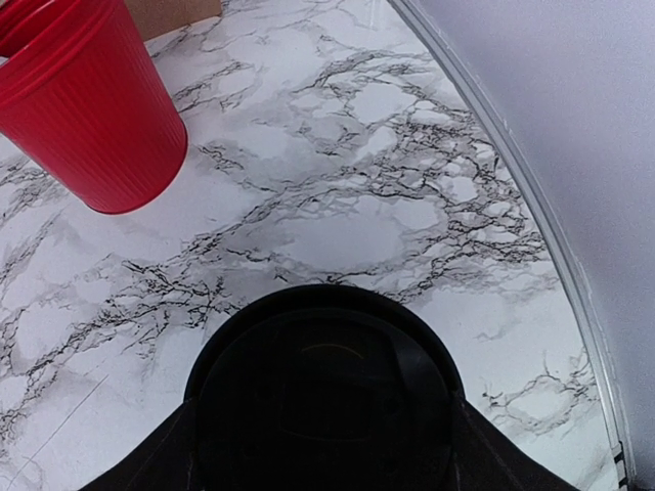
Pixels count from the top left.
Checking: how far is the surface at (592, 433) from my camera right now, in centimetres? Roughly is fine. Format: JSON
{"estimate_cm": 18}
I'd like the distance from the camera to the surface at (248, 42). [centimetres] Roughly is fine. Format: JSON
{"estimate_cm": 30}
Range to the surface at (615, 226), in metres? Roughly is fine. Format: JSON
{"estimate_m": 0.20}
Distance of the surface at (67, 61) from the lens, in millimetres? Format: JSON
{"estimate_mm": 119}
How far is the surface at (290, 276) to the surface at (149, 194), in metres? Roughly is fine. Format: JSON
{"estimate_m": 0.12}
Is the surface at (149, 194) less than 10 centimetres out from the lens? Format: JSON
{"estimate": false}
